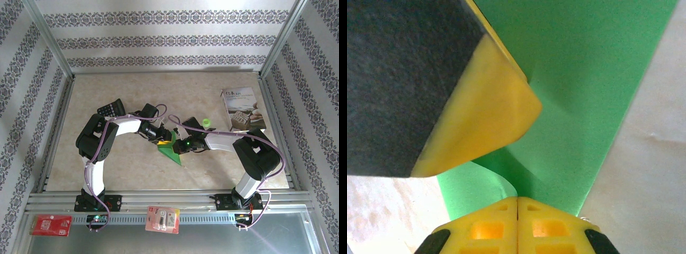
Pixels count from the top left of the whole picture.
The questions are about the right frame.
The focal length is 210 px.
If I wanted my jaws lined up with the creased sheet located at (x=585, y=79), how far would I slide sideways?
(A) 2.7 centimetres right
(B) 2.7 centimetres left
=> A
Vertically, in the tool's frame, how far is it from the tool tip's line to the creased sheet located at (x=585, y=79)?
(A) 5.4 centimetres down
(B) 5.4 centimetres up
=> B
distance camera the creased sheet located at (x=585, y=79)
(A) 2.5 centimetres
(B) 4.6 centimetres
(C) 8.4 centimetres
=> C
